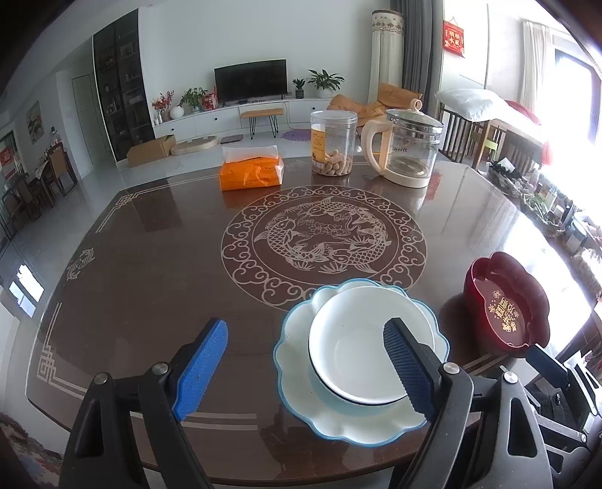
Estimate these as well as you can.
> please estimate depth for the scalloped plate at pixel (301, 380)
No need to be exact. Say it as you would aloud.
nineteen centimetres
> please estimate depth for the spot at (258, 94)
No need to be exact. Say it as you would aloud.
two hundred twenty-two centimetres
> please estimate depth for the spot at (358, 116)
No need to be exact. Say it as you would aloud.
one hundred sixty-eight centimetres
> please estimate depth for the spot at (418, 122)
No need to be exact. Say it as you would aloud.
forty-one centimetres
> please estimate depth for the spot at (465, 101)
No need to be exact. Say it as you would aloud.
one hundred seventeen centimetres
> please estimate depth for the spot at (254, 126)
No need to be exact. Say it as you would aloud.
two hundred thirty-seven centimetres
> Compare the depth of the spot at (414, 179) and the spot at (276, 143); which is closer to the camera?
the spot at (414, 179)
